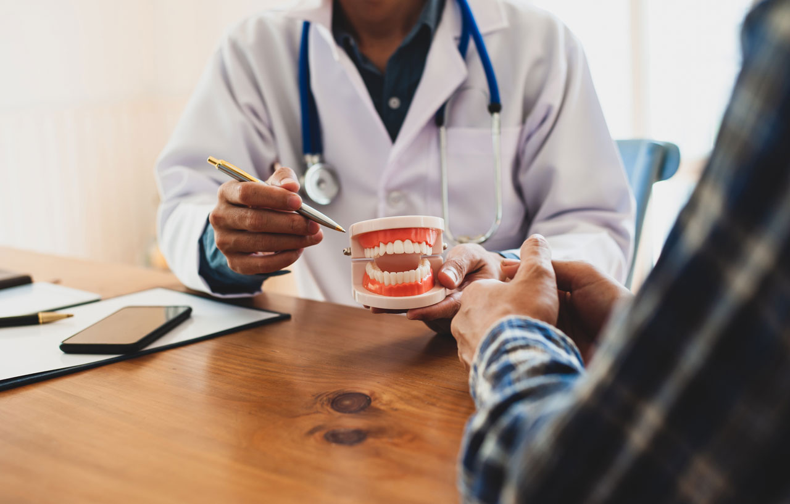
Query: The length of the silver and gold pen at (250,177) is what in millimeters? Digits only.
Result: 137
Query: The length of the smartphone is what in millimeters? Digits only.
Result: 116
Query: How far is the smartphone from where the picture was taken in millimeters? Digits only.
Result: 705
